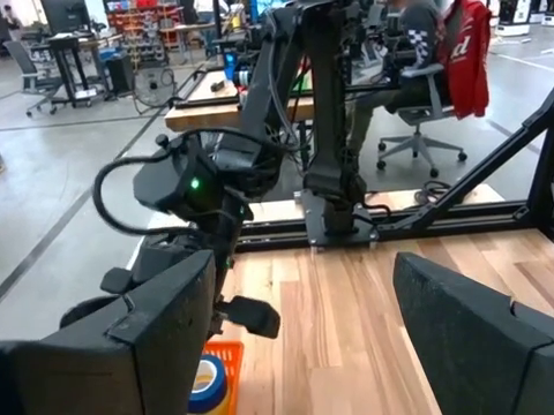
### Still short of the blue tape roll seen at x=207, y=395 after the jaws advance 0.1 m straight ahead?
Yes.

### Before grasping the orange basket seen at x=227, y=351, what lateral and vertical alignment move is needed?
Left: 0.066 m and down: 0.265 m.

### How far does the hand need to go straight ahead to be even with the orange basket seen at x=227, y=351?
0.277 m.

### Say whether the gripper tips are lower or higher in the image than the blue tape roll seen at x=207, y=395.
Higher.

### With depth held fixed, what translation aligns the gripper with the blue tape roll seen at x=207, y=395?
Left: 0.080 m and down: 0.264 m.

